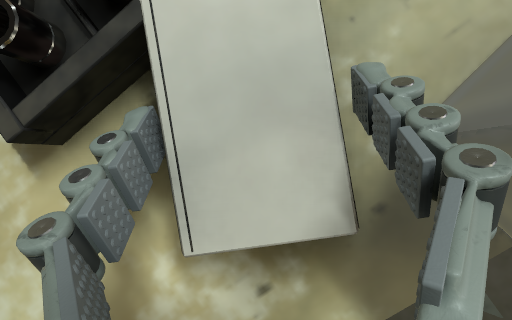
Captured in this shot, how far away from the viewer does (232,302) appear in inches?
7.70

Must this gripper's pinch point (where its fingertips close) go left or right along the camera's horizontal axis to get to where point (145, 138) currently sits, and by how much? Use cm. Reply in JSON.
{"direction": "left", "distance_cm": 4.6}

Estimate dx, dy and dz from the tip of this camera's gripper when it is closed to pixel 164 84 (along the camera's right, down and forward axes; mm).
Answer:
(-36, -13, -13)

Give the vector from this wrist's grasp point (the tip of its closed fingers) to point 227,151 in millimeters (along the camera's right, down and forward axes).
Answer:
(-10, 14, -15)

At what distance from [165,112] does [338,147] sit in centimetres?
6.9

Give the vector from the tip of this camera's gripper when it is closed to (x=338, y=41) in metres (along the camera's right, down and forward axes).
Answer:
(0.046, -0.047, 0.038)

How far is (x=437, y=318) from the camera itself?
62 mm

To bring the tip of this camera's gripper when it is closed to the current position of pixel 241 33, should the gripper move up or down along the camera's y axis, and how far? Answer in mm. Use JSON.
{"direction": "up", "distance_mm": 32}

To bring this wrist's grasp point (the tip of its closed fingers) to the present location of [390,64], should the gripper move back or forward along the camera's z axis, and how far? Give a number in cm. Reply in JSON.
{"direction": "forward", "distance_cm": 3.5}

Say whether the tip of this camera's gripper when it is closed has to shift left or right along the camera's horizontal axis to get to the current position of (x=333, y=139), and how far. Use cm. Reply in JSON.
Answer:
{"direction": "right", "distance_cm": 3.0}

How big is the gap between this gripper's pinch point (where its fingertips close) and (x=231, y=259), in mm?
89

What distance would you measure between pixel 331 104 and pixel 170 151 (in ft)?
0.216

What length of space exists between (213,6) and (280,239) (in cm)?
9.5

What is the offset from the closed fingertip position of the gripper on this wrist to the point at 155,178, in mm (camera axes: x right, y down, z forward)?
(-58, 29, 51)

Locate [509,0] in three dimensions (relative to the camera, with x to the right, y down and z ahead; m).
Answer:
(0.131, -0.083, 0.176)

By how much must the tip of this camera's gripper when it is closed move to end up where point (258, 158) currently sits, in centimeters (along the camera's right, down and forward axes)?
(0.2, 1.7, -1.6)

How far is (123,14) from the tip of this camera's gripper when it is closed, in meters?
0.080

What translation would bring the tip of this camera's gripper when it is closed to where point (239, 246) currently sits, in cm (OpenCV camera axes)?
(-0.6, 5.2, -1.5)

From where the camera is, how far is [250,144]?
0.435 feet

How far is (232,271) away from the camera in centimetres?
19.5
